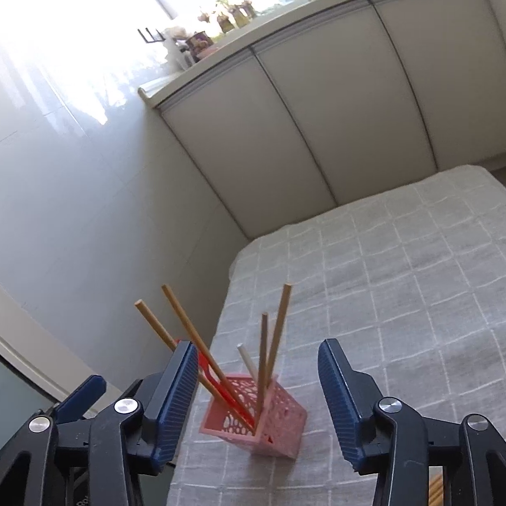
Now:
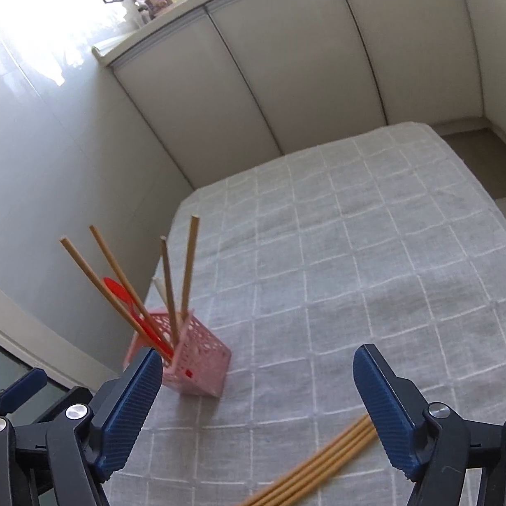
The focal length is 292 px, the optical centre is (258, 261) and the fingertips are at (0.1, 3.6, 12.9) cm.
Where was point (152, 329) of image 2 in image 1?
[228, 392]
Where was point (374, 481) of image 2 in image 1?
out of view
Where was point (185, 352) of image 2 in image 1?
[268, 419]
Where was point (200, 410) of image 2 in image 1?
[274, 470]
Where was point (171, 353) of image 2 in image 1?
[253, 421]
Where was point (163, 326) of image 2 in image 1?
[239, 389]
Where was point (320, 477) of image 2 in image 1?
out of view
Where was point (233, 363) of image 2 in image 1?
[310, 423]
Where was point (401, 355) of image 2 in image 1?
[479, 410]
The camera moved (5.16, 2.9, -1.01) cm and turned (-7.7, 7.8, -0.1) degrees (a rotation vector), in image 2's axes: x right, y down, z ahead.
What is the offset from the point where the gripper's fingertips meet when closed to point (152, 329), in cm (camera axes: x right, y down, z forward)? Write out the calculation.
In image 1: (228, 392)
Lens distortion: too large to triangulate
Depth ≈ 30.2 cm
Right of the camera ≈ -11.8 cm
Down from the camera ≈ 7.5 cm
Offset = (right, down, depth) − fingertips = (-11.8, 7.5, 30.2) − (0.1, 3.6, 12.9) = (-11.9, 3.9, 17.3) cm
Would closing now pinch that exact spot? no
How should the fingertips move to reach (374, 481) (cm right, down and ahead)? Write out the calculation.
In image 1: out of view, so can't triangulate
Depth ≈ 20.6 cm
Right of the camera ≈ 11.1 cm
Down from the camera ≈ 21.1 cm
Offset = (right, down, depth) − fingertips = (11.1, 21.1, 20.6) − (0.1, 3.6, 12.9) = (11.0, 17.5, 7.7) cm
Would closing now pinch that exact spot? no
